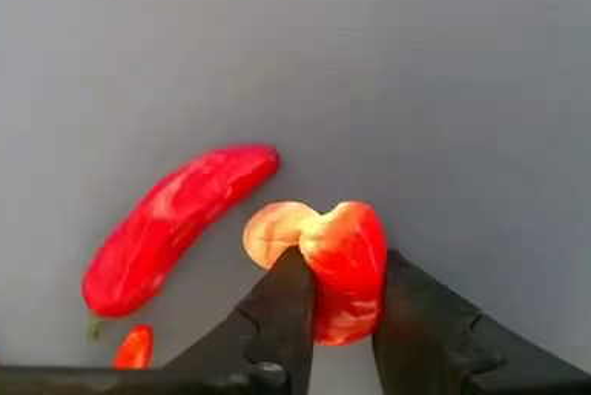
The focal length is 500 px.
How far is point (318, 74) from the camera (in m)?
0.104
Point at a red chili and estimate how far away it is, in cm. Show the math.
Location: (206, 186)
Edge pixels: (89, 307), (247, 144)
Span in pixels = √((247 − 89)² + (307 − 144)²) = 227 px
Actual span ≈ 5.5 cm
Distance = focal length × actual span / span in pixels = 500 × 5.5 / 227 = 12.1 cm
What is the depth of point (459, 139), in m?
0.101
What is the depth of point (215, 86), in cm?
11.0
